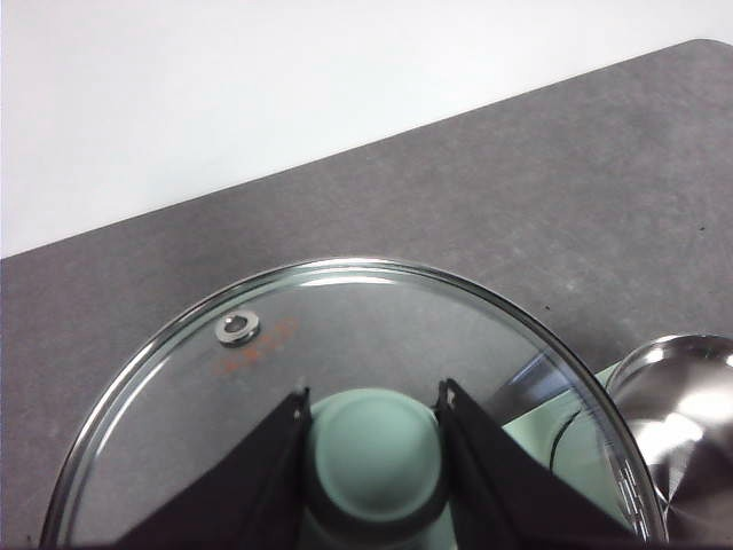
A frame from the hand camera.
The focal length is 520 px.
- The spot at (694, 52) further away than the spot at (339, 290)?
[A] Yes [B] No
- [A] Yes
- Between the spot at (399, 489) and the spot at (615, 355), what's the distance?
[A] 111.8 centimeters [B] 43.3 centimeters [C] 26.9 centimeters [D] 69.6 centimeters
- [B] 43.3 centimeters
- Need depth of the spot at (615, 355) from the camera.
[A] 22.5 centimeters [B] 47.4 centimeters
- [B] 47.4 centimeters
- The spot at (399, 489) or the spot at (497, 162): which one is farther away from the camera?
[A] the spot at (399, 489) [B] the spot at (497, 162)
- [B] the spot at (497, 162)
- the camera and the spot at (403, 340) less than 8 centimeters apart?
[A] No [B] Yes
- [A] No
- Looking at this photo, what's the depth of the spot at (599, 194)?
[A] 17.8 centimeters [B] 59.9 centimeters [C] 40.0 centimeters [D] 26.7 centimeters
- [B] 59.9 centimeters
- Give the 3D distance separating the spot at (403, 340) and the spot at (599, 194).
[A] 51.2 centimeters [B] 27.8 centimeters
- [A] 51.2 centimeters
